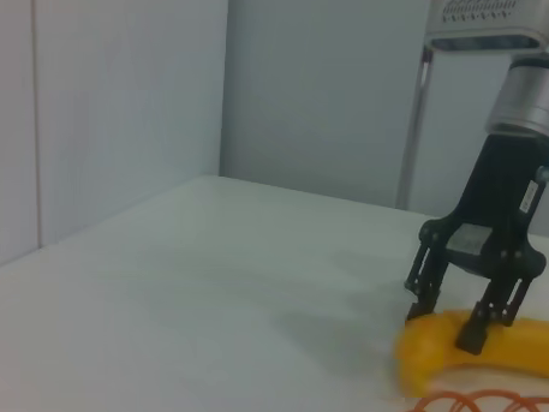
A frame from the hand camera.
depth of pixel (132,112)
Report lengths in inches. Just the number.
28.3

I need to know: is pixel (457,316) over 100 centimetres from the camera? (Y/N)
N.

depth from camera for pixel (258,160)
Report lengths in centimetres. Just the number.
91.2

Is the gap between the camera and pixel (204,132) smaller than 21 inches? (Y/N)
N.

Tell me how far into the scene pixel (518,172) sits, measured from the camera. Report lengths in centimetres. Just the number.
45.3

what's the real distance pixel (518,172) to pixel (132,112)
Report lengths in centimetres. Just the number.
39.8

